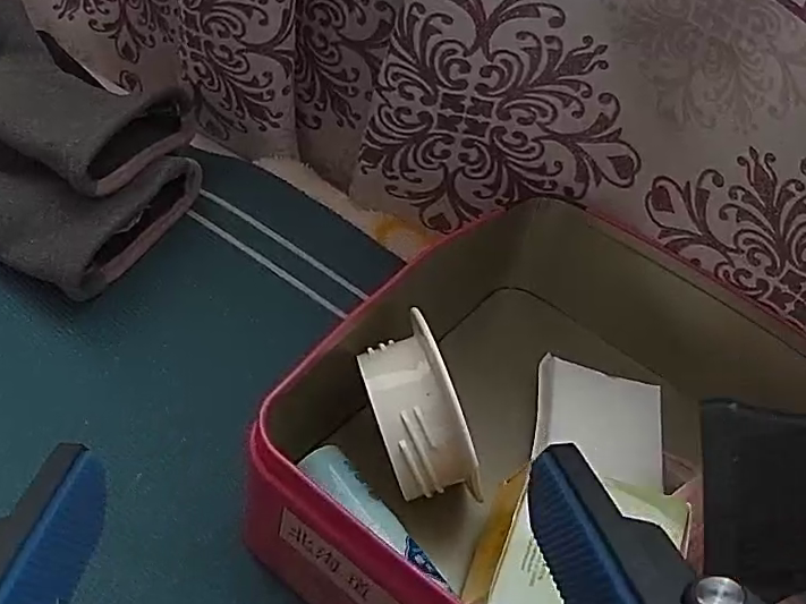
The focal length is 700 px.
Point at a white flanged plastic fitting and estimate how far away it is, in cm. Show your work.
Location: (414, 418)
Edges: (393, 340), (445, 491)
Span in pixels = √((445 − 393)² + (491 − 340)²) = 160 px
True span ≈ 4.9 cm
Distance = focal length × true span / span in pixels = 700 × 4.9 / 160 = 21.4 cm
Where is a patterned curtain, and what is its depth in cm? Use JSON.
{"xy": [476, 39], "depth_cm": 23.8}
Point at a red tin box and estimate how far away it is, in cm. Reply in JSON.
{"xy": [420, 588], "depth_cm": 14.8}
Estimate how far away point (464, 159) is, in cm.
29.0
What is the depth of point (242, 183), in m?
0.328
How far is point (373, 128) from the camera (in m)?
0.293
